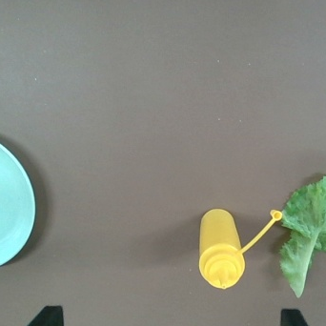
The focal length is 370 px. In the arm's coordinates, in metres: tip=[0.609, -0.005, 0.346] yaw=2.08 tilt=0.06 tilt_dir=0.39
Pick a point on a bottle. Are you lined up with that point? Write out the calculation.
Bottle: pixel (218, 249)
Going straight down, the gripper lands at: (191, 181)
Gap right in the image ≈ 0.030 m
Gap up in the image ≈ -0.047 m
Image right, in the arm's axes = (cos(yaw), sin(yaw)) = (cos(2.08), sin(2.08)) = (-0.487, 0.873)
Image up, in the arm's axes = (-sin(yaw), cos(yaw)) = (-0.873, -0.487)
Move = gap right × image right + gap up × image up = 0.030 × (-0.487, 0.873) + (-0.047) × (-0.873, -0.487) = (0.026, 0.049) m
Target = tip + move = (0.609, -0.005) + (0.026, 0.049) = (0.635, 0.044) m
Length of the move = √(0.026² + 0.049²) = 0.055 m
Lined up (within 0.02 m)? 0.055 ≥ 0.02, so no
